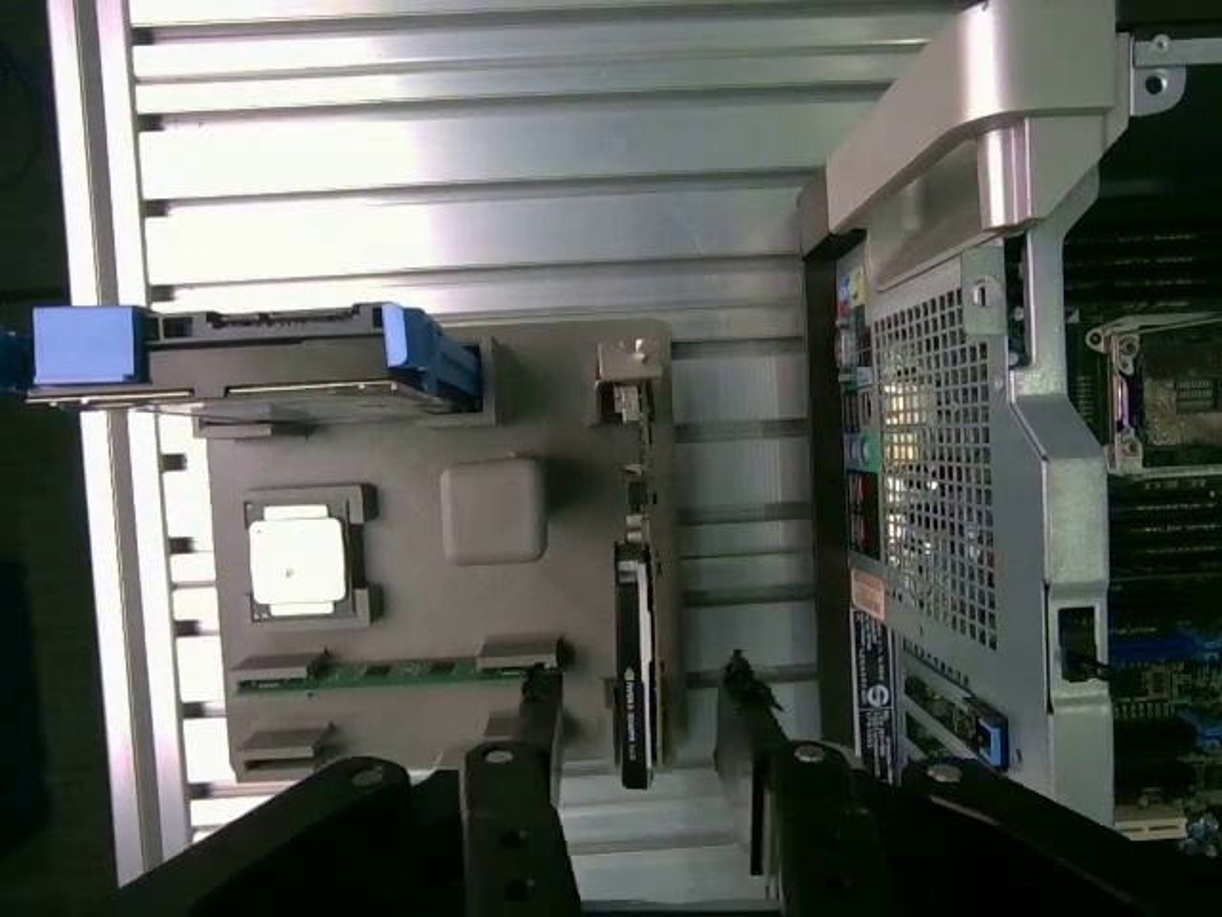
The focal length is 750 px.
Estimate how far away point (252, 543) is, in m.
0.34
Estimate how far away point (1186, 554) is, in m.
0.34
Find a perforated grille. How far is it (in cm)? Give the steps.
Location: (930, 373)
Edge pixels: (928, 300), (945, 626)
Apparent size = √((945 − 928)² + (626 − 300)²) = 326 px
True size ≈ 11.2 cm
Distance from the camera = focal length × true size / apparent size = 750 × 11.2 / 326 = 25.8 cm
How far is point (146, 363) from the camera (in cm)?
20.1
